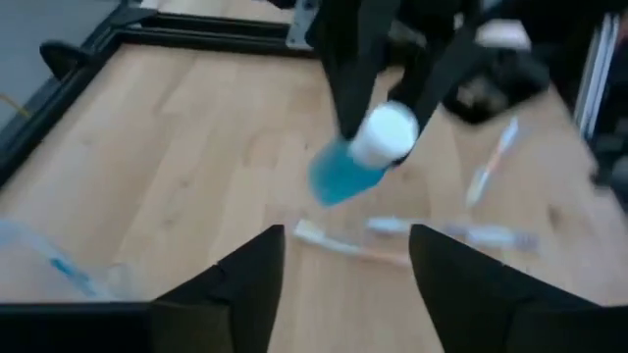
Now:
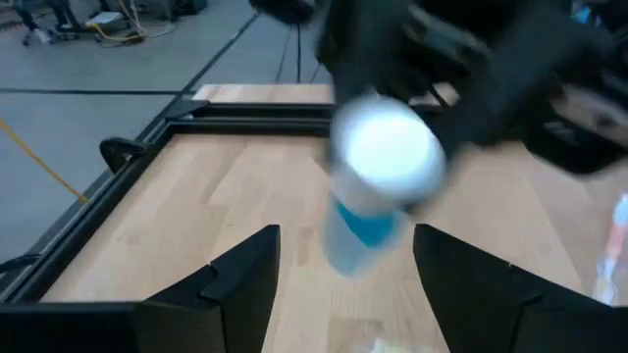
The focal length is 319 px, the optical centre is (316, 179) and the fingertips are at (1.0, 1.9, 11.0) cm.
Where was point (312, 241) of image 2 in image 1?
[255, 147]
